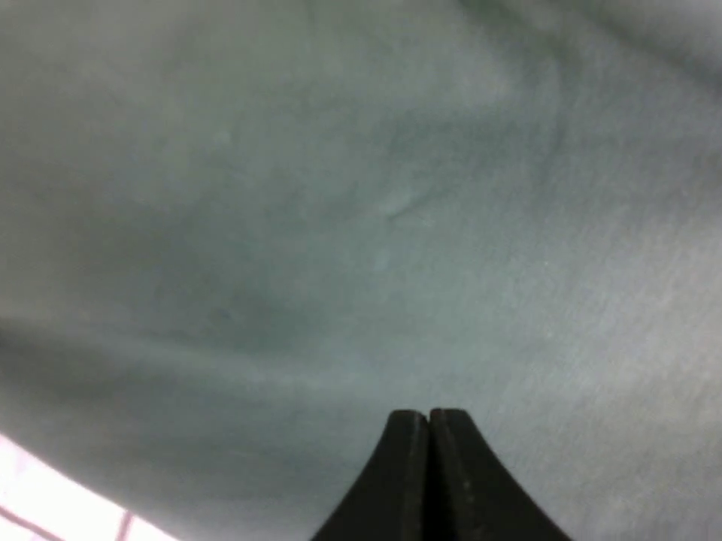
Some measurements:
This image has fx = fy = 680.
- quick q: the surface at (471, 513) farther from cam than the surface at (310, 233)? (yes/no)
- No.
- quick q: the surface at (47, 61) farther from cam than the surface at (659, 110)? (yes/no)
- Yes.
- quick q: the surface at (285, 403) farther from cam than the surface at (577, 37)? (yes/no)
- Yes.
